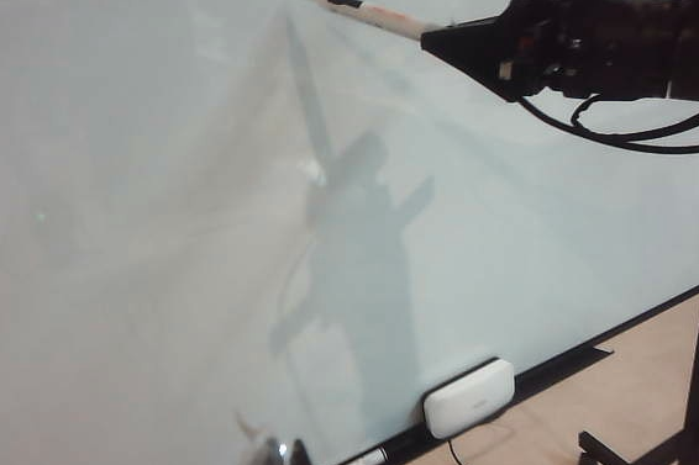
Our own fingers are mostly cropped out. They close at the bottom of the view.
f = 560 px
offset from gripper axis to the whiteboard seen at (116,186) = 17 centimetres to the left and 11 centimetres down
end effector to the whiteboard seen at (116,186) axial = 35 centimetres
